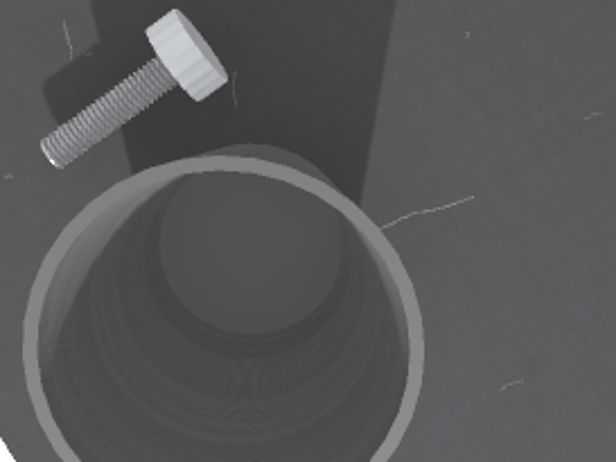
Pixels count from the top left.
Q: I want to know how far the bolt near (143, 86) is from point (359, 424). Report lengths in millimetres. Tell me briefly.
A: Roughly 112 mm.
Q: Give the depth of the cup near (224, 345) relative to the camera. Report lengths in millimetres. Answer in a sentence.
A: It's about 345 mm away.
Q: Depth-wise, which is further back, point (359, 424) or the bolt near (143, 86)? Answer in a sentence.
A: The more distant is the bolt near (143, 86).
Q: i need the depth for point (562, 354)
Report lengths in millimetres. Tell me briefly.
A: Close to 360 mm.
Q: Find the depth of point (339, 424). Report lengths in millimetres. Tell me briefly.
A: Roughly 284 mm from the viewpoint.
